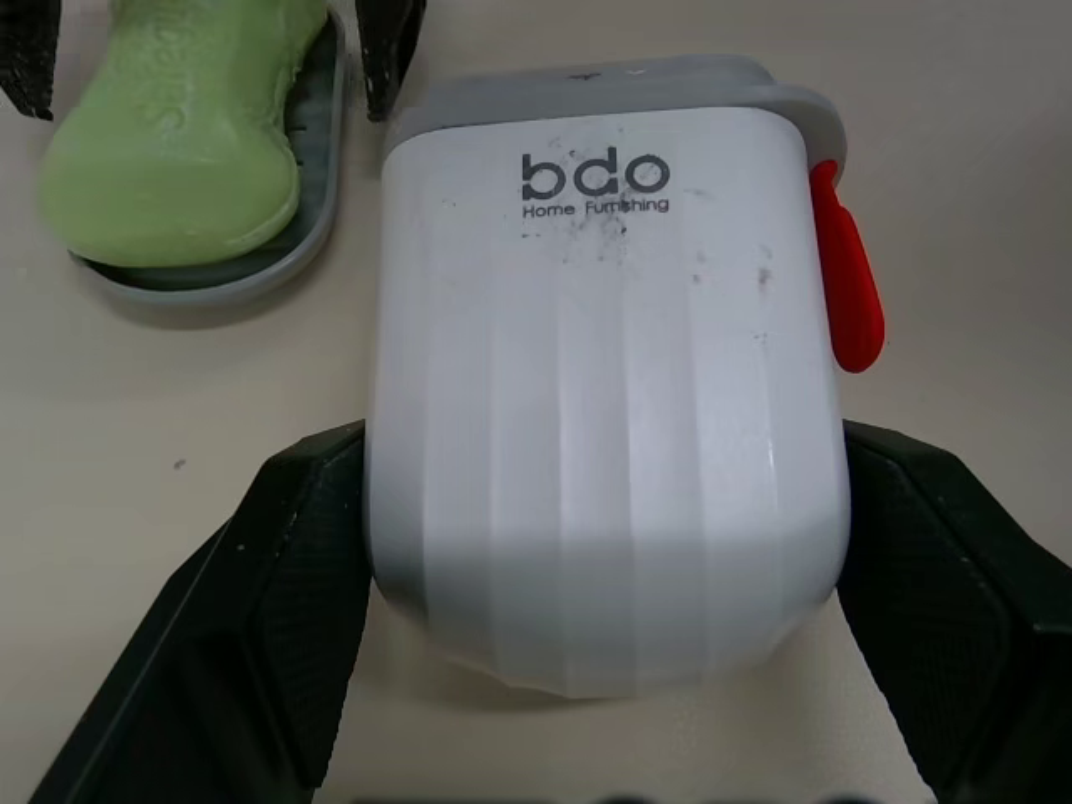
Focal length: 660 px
In the real world, how wide is the white soap case cover at [602, 419]? [centimetres]
=> The true width of the white soap case cover at [602, 419] is 5.7 cm.
how long the white soap case cover at [602, 419] in real life
[centimetres]
=> The estimated length of the white soap case cover at [602, 419] is 8.2 cm.
Please report the distance between the lens and the white soap case cover at [602, 419]. [centimetres]
=> In this image, the depth of the white soap case cover at [602, 419] is roughly 7.3 cm.
